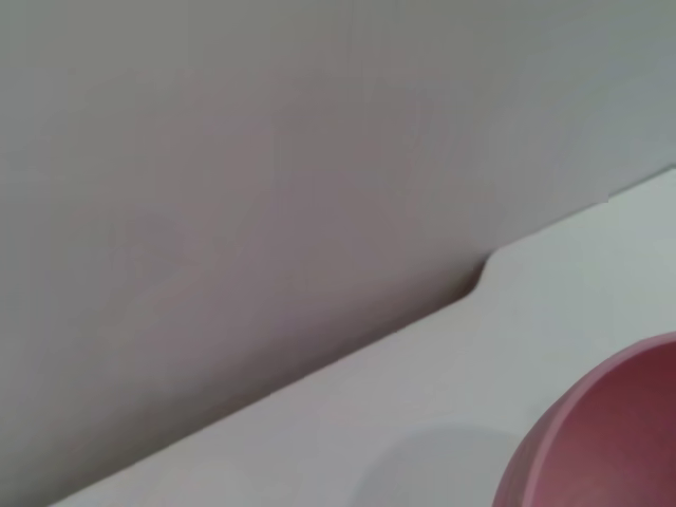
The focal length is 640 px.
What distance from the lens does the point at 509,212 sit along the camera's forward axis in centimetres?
43.5

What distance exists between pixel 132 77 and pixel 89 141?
0.088ft

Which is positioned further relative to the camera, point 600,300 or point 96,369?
point 600,300

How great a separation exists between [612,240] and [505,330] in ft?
0.454

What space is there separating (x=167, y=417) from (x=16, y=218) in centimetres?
16.2

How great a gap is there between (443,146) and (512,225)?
0.129 meters

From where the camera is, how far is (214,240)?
11.35 inches

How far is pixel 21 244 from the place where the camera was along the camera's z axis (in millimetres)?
234

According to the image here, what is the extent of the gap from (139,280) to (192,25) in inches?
4.38

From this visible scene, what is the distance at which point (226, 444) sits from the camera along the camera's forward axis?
1.065ft

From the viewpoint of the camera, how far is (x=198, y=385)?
34.9cm

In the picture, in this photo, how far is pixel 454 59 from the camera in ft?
1.007

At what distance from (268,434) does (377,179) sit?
14.2cm

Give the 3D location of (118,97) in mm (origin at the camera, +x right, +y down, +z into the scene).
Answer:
(-72, -54, 220)

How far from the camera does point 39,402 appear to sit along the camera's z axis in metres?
0.289

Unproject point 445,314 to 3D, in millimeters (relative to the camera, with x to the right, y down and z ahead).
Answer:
(72, 37, 406)

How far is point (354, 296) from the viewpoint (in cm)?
38.6

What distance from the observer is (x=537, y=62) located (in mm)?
347

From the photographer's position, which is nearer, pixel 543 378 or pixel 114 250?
pixel 114 250

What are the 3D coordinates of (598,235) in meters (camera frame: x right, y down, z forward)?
(0.198, -0.016, 0.480)

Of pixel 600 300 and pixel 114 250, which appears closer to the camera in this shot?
pixel 114 250
